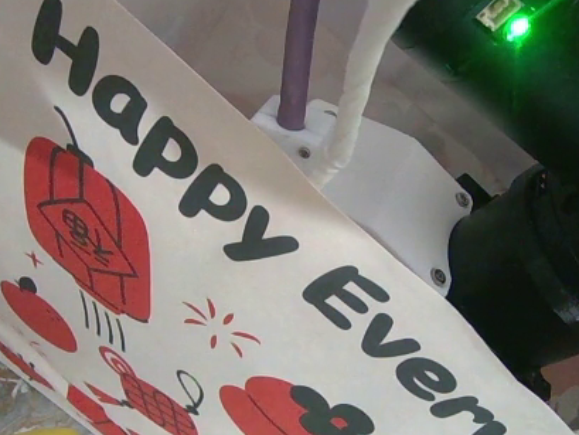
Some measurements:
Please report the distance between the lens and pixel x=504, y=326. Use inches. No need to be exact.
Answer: 6 in
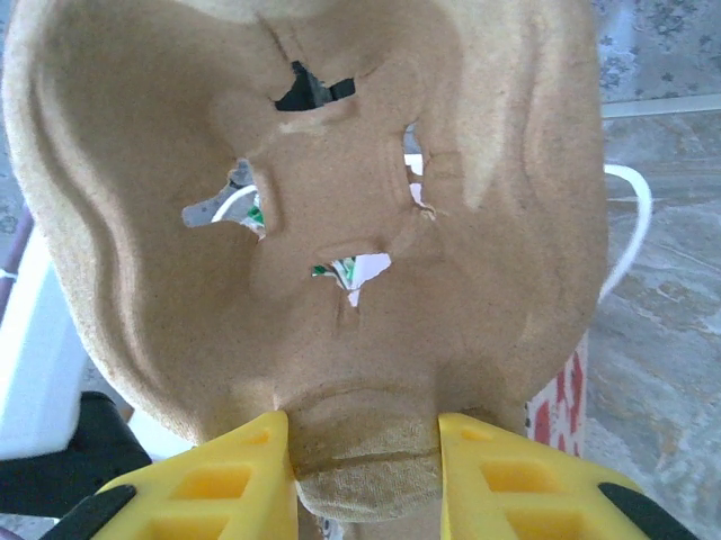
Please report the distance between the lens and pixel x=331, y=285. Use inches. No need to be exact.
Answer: 5 in
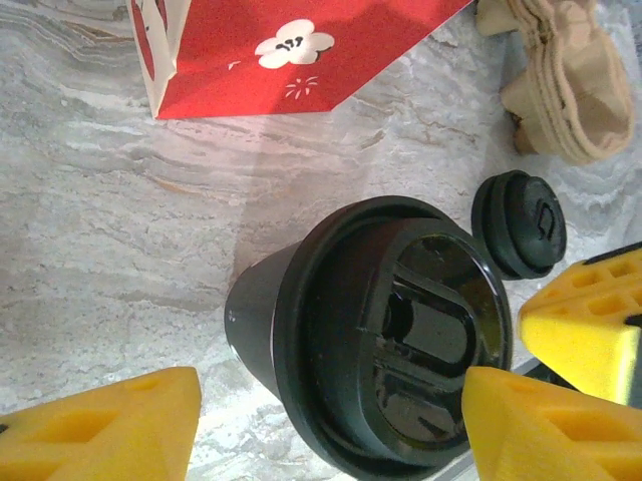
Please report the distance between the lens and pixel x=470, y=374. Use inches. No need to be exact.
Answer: 4 in
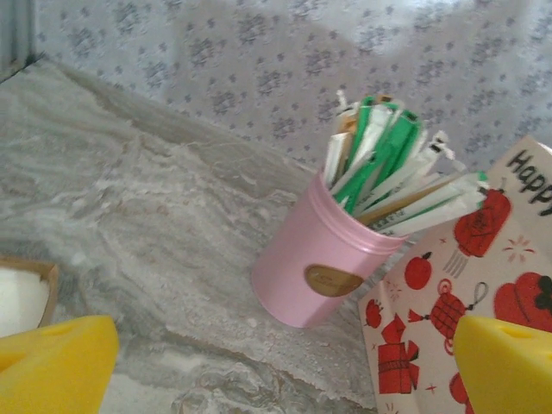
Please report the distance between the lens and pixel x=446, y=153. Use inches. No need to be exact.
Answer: 12 in
